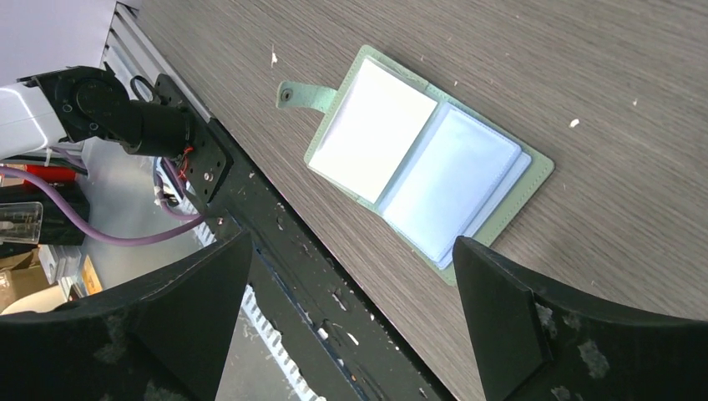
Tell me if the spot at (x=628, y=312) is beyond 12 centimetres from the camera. no
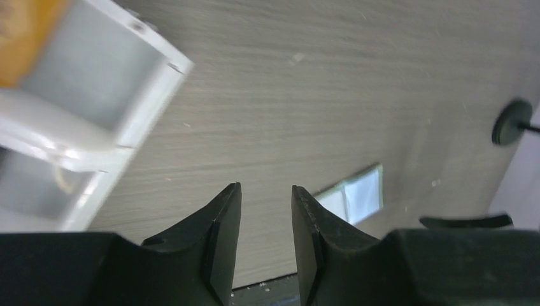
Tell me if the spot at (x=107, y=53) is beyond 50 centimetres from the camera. no
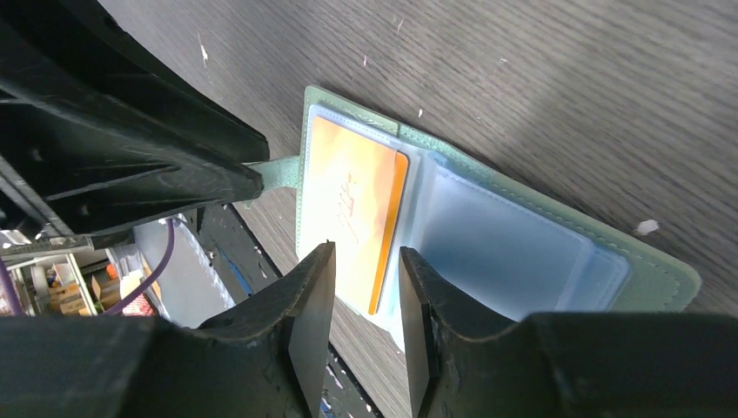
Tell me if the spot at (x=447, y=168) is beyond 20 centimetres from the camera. no
